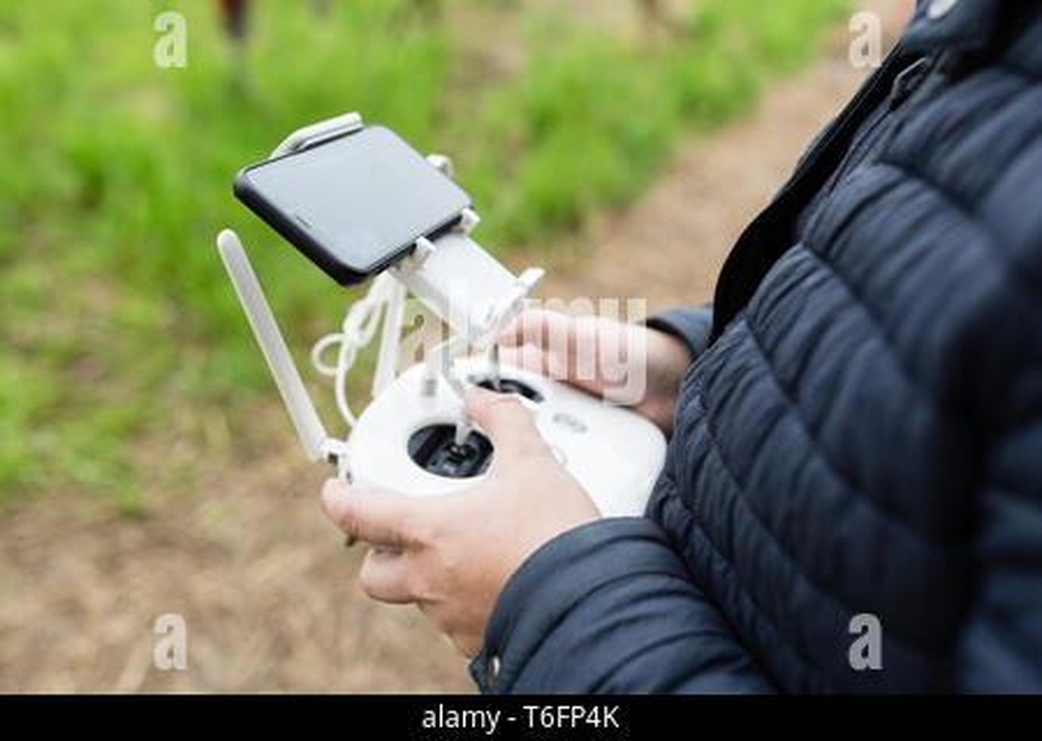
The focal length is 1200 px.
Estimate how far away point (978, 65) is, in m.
0.45
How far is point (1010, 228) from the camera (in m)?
0.40
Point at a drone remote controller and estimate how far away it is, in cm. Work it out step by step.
Pixel: (436, 387)
Edges: (218, 244), (649, 494)
Size in pixels = √((649 - 218)² + (494 - 244)²) = 498 px
Actual size ≈ 25.5 cm
Depth = focal length × actual size / size in pixels = 1200 × 25.5 / 498 = 61.4 cm
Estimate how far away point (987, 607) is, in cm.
40.8
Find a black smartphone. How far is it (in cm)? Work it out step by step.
Pixel: (353, 200)
Edges: (237, 195), (468, 204)
Size in pixels = √((468 - 237)² + (204 - 195)²) = 231 px
Actual size ≈ 11.1 cm
Depth = focal length × actual size / size in pixels = 1200 × 11.1 / 231 = 57.7 cm
